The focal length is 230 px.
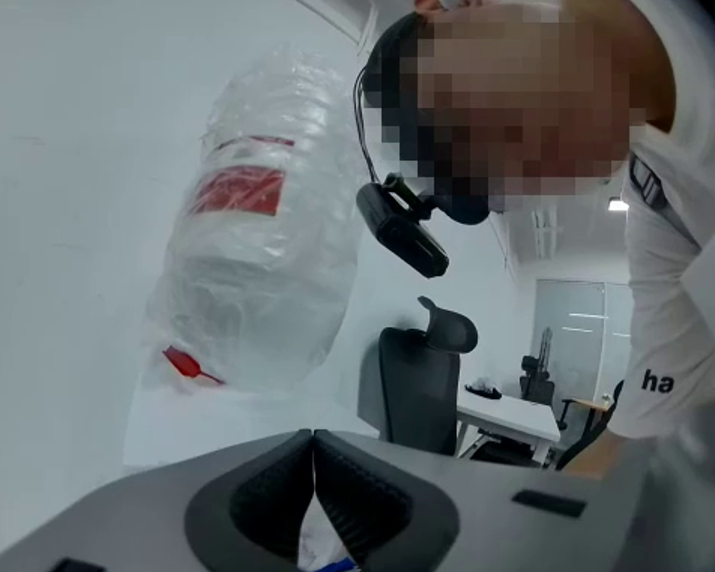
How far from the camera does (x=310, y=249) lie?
23.6 cm

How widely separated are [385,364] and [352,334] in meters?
0.127

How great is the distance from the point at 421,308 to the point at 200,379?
0.849 meters

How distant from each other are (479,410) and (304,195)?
105.6 centimetres

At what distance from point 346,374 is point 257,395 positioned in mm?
407

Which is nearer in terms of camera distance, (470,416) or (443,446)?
(443,446)

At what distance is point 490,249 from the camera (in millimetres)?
1912

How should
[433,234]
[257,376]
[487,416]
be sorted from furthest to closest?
1. [433,234]
2. [487,416]
3. [257,376]

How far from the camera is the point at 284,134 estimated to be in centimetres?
22.3

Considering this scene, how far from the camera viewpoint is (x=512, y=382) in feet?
10.603

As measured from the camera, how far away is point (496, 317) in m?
2.145

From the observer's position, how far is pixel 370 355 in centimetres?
69.0

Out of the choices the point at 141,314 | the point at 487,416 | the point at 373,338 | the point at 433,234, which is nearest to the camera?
the point at 141,314

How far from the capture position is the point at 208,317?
18.5 centimetres

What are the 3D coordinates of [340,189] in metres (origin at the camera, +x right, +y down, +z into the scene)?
(-0.017, -0.113, 0.262)

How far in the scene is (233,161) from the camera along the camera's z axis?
21.1cm

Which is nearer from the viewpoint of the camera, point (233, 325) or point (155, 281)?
point (233, 325)

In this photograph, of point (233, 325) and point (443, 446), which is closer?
point (233, 325)

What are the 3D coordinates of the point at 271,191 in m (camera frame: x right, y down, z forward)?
(-0.083, -0.098, 0.212)

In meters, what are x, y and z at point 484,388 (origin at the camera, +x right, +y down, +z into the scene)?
(0.825, 0.610, 1.297)

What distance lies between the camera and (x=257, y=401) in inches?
9.18

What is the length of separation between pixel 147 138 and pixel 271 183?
33.4 centimetres

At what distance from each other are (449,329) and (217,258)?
2.489 ft
